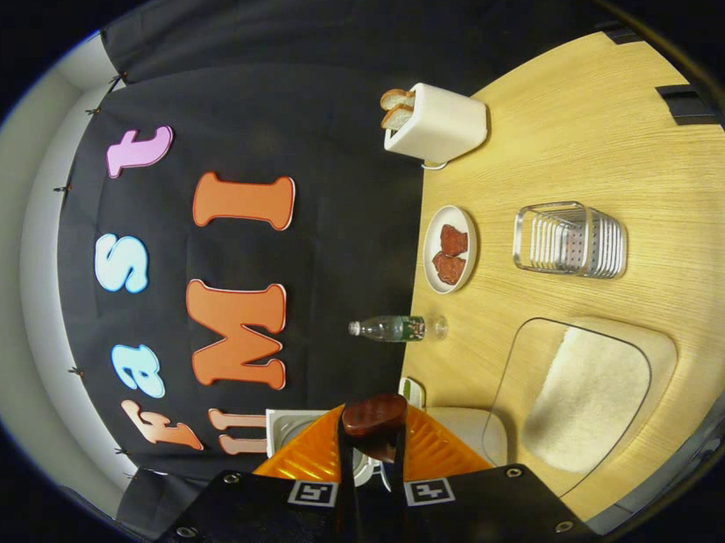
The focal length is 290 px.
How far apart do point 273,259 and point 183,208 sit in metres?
0.326

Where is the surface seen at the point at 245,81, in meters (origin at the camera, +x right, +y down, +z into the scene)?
(-0.370, -0.680, 0.629)

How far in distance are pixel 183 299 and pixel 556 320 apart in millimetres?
869

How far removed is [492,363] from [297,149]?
2.487 ft

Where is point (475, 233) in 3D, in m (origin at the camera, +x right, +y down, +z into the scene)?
(0.221, -0.086, 0.516)

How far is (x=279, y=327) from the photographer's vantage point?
0.758m

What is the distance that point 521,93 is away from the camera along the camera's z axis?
322 mm

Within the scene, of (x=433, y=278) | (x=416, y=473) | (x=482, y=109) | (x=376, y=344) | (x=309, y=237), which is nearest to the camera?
(x=416, y=473)

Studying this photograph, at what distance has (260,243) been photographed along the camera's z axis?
0.731m

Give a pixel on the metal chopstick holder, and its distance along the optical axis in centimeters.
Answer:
(569, 239), 26.8 centimeters

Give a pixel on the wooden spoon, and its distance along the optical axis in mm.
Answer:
(373, 416), 109 mm

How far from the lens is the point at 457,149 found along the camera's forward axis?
0.479m

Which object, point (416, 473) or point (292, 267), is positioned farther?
point (292, 267)

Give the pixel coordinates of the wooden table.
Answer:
(646,160)

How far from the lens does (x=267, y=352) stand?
2.484 ft

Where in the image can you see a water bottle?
(397,328)

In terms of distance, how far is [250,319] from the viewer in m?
0.737

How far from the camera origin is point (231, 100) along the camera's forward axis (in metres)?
0.636

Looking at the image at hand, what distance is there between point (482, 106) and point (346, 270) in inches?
22.94

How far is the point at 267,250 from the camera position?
738mm

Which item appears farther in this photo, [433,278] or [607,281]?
[433,278]
